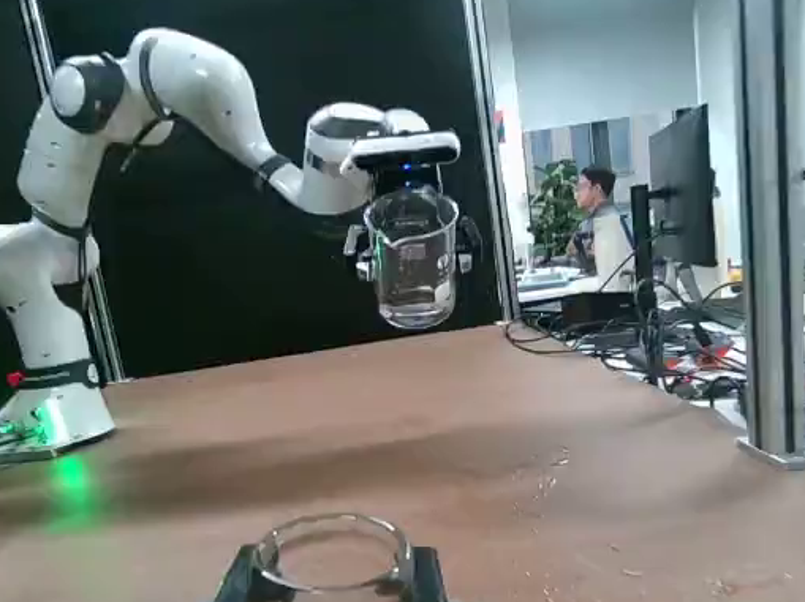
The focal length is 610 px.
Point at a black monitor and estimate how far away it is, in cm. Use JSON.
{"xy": [680, 147], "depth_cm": 134.9}
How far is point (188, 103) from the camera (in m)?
0.753
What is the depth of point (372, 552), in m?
0.143
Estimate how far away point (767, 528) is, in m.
0.494
